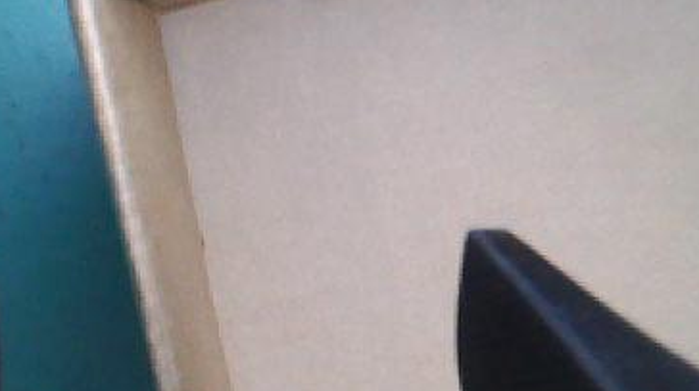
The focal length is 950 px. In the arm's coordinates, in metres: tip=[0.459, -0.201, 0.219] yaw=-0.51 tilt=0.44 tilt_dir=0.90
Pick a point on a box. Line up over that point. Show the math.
Box: at (477, 110)
Where the gripper would land: (190, 217)
Error right in the image ≈ 0.082 m
Error up in the image ≈ 0.025 m
Image right, in the arm's axes = (cos(yaw), sin(yaw)) = (cos(-0.51), sin(-0.51)) = (0.873, -0.488)
Image up, in the arm's axes = (-sin(yaw), cos(yaw)) = (0.488, 0.873)
Move = error right * image right + error up * image up = 0.082 * (0.873, -0.488) + 0.025 * (0.488, 0.873) = (0.084, -0.018) m
Goal = tip + move = (0.459, -0.201) + (0.084, -0.018) = (0.543, -0.219) m
Length of the move = sqrt(0.084^2 + (-0.018)^2) = 0.086 m
Lined up to begin with (within 0.02 m)? 0.086 >= 0.02, so no
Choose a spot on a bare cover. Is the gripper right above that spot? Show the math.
Bare cover: at (379, 146)
Where the gripper would land: (190, 217)
Error right in the image ≈ 0.054 m
Error up in the image ≈ 0.016 m
Image right, in the arm's axes = (cos(yaw), sin(yaw)) = (cos(-0.51), sin(-0.51)) = (0.873, -0.488)
Image up, in the arm's axes = (-sin(yaw), cos(yaw)) = (0.488, 0.873)
Move = error right * image right + error up * image up = 0.054 * (0.873, -0.488) + 0.016 * (0.488, 0.873) = (0.055, -0.012) m
Goal = tip + move = (0.459, -0.201) + (0.055, -0.012) = (0.514, -0.213) m
Length of the move = sqrt(0.055^2 + (-0.012)^2) = 0.056 m
Lined up (within 0.02 m)? 0.056 >= 0.02, so no
